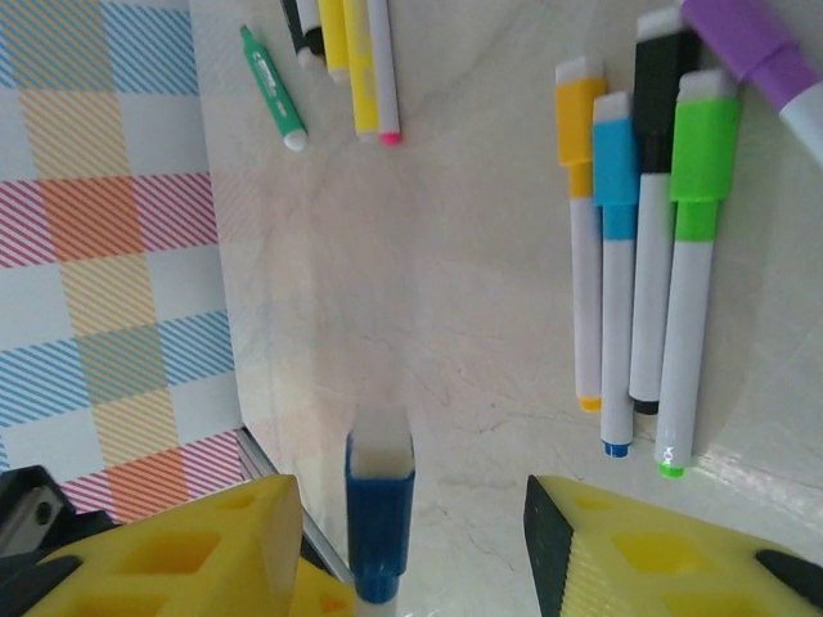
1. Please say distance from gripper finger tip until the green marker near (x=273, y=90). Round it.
32 centimetres, roughly.
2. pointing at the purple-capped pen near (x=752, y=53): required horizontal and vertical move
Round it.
Shift 8 centimetres to the right and 7 centimetres up.
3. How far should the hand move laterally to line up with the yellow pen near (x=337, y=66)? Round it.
Should be 4 centimetres to the left.
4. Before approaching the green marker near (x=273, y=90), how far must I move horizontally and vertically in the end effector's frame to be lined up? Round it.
To center the green marker near (x=273, y=90) on the tool axis, the gripper moves 9 centimetres to the left and 6 centimetres up.
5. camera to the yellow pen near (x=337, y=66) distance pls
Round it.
Depth: 26 centimetres.
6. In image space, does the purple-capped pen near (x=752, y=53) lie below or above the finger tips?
The purple-capped pen near (x=752, y=53) appears above the finger tips in the camera image.
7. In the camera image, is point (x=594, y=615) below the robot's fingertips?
Yes.
